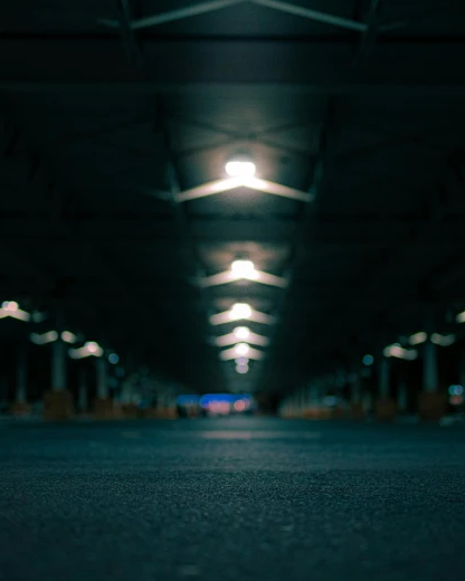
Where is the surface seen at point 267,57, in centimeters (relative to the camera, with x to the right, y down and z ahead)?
(53, -348, 1255)

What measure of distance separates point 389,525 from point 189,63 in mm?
10351

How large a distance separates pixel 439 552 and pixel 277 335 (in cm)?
4875

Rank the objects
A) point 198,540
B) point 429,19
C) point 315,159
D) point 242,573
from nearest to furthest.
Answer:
1. point 242,573
2. point 198,540
3. point 429,19
4. point 315,159

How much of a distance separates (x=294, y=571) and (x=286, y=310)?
38.5 m

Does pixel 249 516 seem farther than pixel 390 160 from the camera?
No

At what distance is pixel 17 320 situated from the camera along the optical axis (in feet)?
142

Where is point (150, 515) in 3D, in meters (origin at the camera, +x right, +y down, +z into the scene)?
(-0.33, 0.90, 3.44)

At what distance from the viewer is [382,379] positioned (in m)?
55.1

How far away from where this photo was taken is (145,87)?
490 inches

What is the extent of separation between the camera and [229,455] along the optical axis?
28.4 ft

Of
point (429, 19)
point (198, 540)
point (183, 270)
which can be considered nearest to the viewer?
point (198, 540)

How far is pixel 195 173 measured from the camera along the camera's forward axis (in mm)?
19131

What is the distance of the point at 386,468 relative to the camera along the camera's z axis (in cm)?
643

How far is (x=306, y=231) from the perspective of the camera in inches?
883

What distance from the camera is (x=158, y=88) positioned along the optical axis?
1250 cm

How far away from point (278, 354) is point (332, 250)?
3722 centimetres

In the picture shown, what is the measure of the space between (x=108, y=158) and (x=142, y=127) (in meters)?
2.27

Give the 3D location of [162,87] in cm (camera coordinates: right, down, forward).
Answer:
(-104, -301, 1249)

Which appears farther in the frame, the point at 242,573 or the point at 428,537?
the point at 428,537

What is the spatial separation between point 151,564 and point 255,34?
36.8 ft

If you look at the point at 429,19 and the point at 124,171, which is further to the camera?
the point at 124,171

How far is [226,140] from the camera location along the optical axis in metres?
16.6
